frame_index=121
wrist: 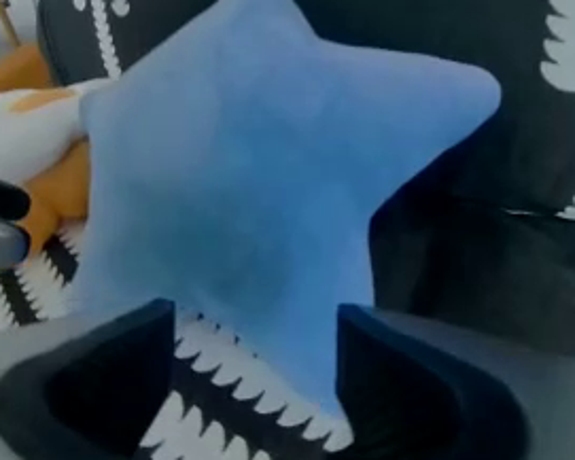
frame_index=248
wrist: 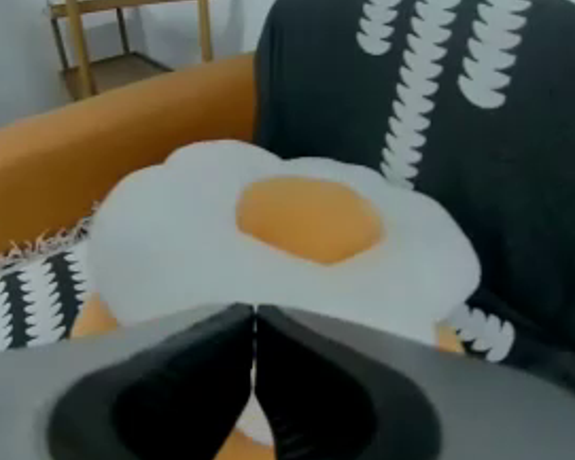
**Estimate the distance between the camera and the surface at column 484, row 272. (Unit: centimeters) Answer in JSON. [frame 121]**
{"estimate_cm": 26.1}

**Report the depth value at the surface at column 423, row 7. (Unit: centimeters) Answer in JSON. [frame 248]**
{"estimate_cm": 26.0}

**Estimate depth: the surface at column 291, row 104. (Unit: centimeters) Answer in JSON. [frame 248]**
{"estimate_cm": 43.1}

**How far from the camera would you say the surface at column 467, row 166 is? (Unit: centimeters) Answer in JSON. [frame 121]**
{"estimate_cm": 28.5}

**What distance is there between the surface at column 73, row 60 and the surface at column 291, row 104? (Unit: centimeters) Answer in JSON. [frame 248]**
{"estimate_cm": 92.6}

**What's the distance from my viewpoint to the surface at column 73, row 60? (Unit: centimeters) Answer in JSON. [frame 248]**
{"estimate_cm": 84.5}

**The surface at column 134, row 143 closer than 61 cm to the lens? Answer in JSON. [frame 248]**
{"estimate": true}

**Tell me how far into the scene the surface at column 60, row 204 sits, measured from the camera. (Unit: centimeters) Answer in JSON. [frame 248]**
{"estimate_cm": 35.7}

